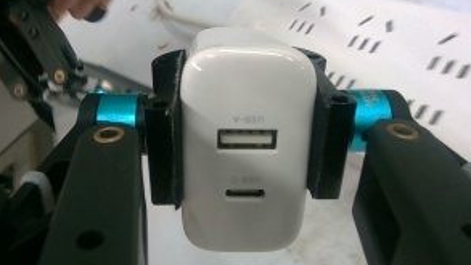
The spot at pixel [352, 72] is 29 millimetres above the table.
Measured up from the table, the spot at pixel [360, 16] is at 29 millimetres.
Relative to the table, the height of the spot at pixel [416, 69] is 30 millimetres.
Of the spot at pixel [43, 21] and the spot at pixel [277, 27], the spot at pixel [43, 21] is higher.
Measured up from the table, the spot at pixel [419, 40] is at 30 millimetres.
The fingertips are 107 millimetres off the table.
